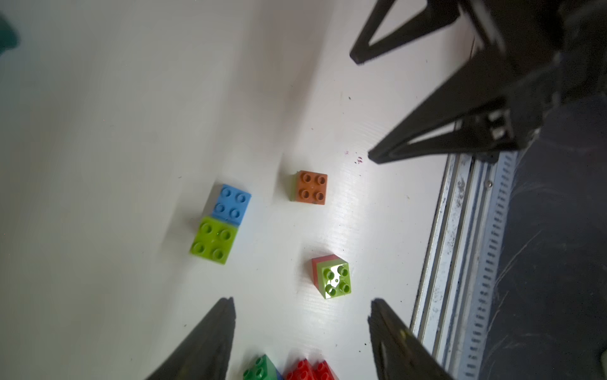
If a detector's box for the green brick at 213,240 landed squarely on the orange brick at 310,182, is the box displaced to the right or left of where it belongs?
Right

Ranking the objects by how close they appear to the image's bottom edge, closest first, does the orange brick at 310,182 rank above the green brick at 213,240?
No

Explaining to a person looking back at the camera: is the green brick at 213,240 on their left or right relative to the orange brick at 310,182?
Right

